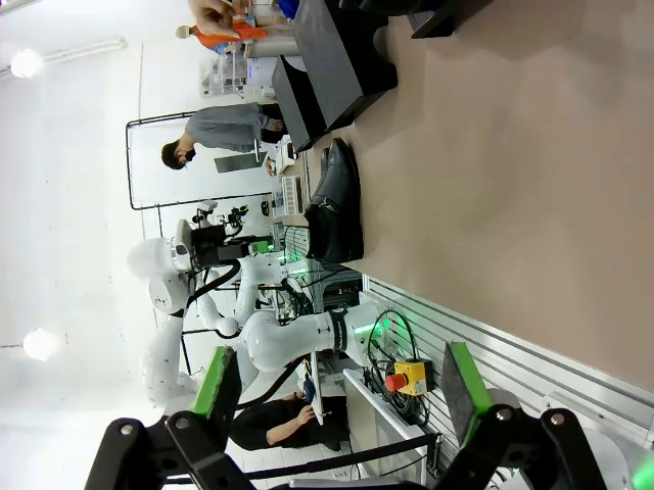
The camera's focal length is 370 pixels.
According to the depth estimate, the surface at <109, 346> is 449.1 centimetres from the camera.
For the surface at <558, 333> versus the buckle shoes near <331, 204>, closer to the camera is the surface at <558, 333>.
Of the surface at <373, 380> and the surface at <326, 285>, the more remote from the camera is the surface at <326, 285>.
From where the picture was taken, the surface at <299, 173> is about 219.4 centimetres away.
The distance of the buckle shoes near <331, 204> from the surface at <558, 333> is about 54.0 centimetres.
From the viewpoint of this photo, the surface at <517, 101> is 30.0 centimetres away.
